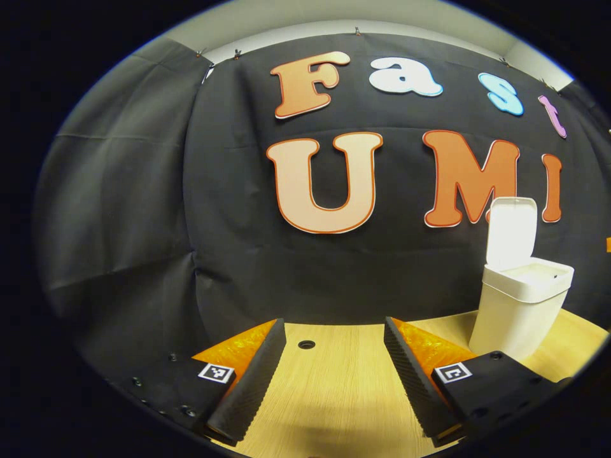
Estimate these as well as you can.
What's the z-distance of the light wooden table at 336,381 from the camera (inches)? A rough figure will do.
14 in
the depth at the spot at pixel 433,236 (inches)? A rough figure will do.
19 in
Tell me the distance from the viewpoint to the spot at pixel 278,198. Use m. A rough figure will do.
0.58 m
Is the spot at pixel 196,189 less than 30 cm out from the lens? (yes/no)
no
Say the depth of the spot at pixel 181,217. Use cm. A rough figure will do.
48 cm
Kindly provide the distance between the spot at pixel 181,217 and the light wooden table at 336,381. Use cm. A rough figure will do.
61 cm
